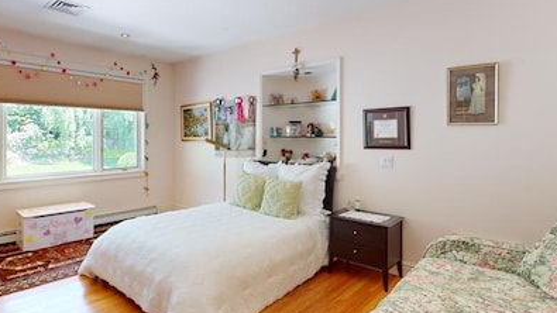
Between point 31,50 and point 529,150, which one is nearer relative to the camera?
point 529,150

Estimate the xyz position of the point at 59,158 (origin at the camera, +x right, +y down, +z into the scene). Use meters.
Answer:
(-2.87, 0.03, 3.94)

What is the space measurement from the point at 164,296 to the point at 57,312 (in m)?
0.90

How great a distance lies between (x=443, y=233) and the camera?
3067 mm

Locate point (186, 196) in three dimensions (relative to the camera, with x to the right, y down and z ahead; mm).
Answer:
(-1491, 644, 5076)

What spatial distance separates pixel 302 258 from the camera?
2.88 metres

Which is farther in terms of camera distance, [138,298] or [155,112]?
[155,112]

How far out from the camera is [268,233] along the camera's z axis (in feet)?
8.86

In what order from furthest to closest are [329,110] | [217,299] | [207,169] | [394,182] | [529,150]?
[207,169] → [329,110] → [394,182] → [529,150] → [217,299]

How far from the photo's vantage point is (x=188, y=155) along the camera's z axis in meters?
5.06

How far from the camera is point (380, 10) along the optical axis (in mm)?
3335

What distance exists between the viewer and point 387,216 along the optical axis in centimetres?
323

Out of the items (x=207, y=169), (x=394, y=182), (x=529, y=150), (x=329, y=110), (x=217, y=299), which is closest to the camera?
(x=217, y=299)

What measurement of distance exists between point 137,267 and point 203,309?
0.69 m

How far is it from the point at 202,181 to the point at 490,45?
362 centimetres

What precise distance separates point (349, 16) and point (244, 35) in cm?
120

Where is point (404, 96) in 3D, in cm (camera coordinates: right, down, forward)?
(108, -53, 321)

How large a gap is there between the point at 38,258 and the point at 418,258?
3688mm

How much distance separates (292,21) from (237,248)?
2448mm

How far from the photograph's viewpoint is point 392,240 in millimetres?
3019

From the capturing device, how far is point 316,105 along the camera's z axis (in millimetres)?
4039

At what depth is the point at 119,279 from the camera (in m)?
2.40
